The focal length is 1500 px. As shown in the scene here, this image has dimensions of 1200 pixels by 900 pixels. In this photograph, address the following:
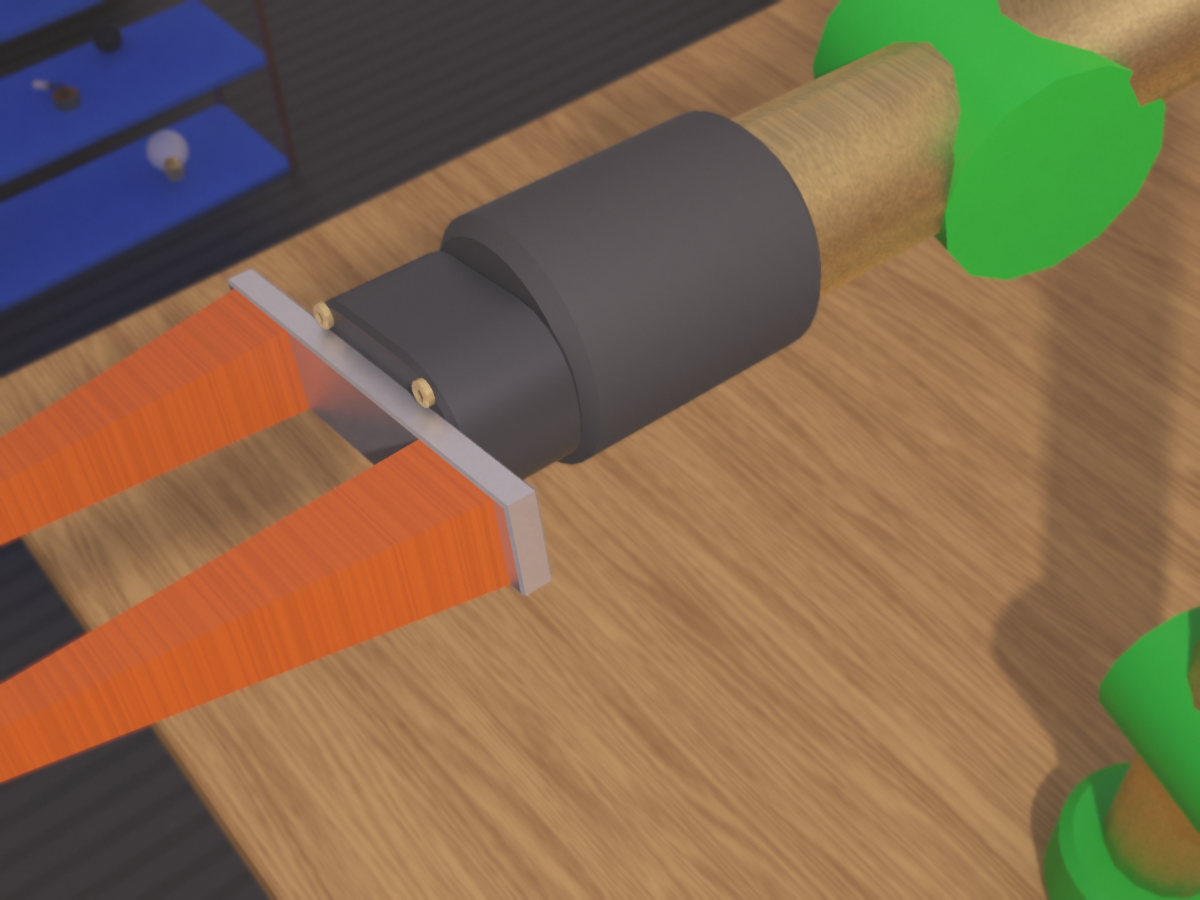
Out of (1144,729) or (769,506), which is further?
(769,506)

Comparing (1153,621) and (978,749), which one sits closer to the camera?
(978,749)

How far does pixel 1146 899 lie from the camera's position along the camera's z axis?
507 mm

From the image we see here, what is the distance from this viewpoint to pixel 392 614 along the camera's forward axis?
0.751 ft

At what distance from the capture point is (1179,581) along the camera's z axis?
0.638 m

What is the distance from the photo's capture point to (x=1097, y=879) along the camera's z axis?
51.2 centimetres

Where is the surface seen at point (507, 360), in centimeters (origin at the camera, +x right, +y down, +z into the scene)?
(-1.5, -1.5, 24.9)

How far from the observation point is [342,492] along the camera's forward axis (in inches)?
9.20

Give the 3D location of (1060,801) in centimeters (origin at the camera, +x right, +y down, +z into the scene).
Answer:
(17.6, 13.4, 57.0)

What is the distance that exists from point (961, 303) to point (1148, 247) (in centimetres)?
11.2

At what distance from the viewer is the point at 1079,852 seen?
1.701 feet

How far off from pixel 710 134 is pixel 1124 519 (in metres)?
0.447

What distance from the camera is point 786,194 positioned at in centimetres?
27.5

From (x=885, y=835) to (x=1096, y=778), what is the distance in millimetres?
80

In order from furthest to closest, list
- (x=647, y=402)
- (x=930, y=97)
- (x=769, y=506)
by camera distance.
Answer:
(x=769, y=506)
(x=930, y=97)
(x=647, y=402)

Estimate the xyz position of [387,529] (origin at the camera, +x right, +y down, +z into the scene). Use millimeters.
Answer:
(-32, 12, 225)

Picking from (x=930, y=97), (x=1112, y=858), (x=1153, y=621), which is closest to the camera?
(x=930, y=97)

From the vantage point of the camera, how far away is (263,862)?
0.561 m

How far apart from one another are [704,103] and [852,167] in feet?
1.993

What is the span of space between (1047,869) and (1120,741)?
0.239 ft

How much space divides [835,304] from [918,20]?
448 mm

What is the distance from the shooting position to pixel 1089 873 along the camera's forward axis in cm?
51.3

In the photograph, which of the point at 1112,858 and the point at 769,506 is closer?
the point at 1112,858
